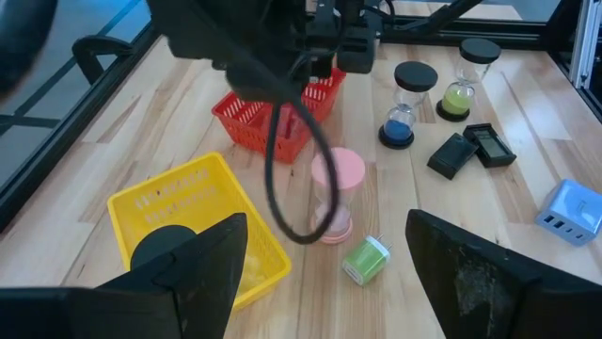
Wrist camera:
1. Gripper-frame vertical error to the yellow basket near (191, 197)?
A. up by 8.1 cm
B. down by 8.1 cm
B. down by 8.1 cm
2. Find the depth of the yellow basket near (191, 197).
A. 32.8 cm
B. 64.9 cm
A. 32.8 cm
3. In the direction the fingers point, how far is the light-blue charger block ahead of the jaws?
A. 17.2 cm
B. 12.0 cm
A. 17.2 cm
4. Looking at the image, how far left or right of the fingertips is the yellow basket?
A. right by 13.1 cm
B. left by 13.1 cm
B. left by 13.1 cm
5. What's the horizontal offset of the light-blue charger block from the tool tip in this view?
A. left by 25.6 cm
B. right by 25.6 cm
B. right by 25.6 cm
